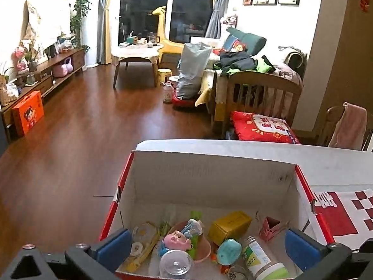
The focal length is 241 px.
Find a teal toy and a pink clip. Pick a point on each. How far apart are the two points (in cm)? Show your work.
Teal toy: pixel (229, 251), depth ≈ 31.9 cm
Pink clip: pixel (270, 227), depth ≈ 36.2 cm
Gap across the image ≈ 7.3 cm
Depth gap = 36.2 − 31.9 = 4.3 cm
Straight-line distance = √(gap across the image² + depth gap²) = √(7.3² + 4.3²) = 8.5 cm
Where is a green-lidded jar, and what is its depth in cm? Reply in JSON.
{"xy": [262, 259], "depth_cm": 30.6}
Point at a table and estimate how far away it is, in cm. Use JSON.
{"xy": [355, 164], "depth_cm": 63.4}
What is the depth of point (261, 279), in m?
0.288
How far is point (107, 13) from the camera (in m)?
3.465
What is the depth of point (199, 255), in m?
0.336
